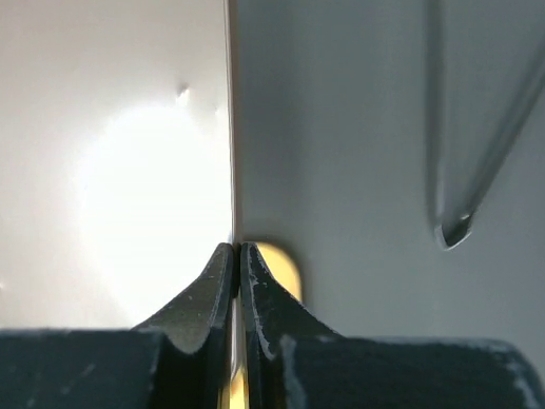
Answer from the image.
Is the gap between the camera and the surface at (408, 99) smaller than 100 mm?
no
What's the range from the camera to the surface at (151, 162) (millimetres)?
about 164 mm
which of the surface at (325, 89) and the surface at (161, 278) does the camera see from farther away
the surface at (325, 89)
What's the depth of the surface at (159, 125) in this frame (millimetres)?
about 161 mm
